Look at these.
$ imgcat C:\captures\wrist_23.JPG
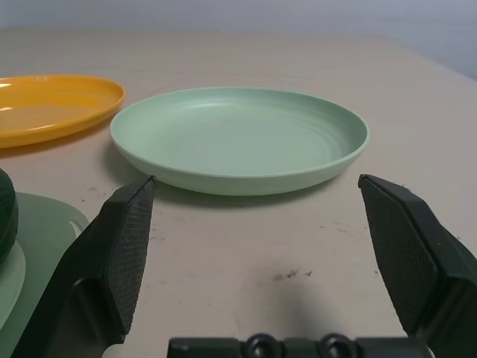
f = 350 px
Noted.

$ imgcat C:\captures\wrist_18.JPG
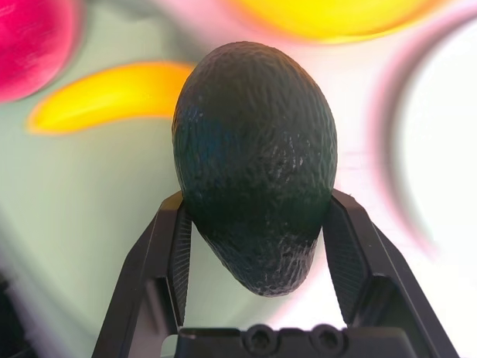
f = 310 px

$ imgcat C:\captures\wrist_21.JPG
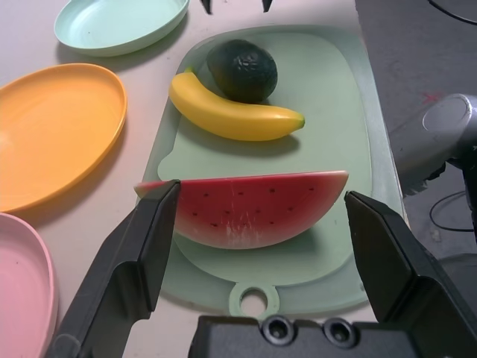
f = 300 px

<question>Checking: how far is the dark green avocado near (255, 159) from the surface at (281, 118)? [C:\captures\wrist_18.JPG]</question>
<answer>roughly 1.4cm</answer>
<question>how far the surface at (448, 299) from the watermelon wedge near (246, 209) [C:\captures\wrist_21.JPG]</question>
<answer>roughly 10.9cm</answer>
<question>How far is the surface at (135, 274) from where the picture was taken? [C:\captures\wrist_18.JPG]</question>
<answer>roughly 8.2cm</answer>
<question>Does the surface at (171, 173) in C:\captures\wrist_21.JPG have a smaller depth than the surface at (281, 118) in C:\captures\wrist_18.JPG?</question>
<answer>no</answer>
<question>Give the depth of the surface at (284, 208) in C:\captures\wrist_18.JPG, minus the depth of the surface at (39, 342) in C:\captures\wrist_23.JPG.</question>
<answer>3.6cm</answer>
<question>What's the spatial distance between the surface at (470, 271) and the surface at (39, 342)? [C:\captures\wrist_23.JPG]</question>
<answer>roughly 9.0cm</answer>
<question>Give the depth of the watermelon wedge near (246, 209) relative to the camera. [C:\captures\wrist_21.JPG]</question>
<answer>roughly 17.0cm</answer>
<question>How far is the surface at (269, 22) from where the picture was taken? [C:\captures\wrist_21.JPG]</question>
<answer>roughly 35.0cm</answer>
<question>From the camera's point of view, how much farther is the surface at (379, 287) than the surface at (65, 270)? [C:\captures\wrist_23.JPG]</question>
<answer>roughly 8.8cm</answer>
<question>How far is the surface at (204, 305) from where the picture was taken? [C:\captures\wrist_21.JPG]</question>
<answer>roughly 18.4cm</answer>
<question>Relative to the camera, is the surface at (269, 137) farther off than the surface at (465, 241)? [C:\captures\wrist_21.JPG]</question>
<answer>no</answer>
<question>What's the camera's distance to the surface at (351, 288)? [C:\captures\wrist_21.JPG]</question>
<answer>roughly 17.6cm</answer>
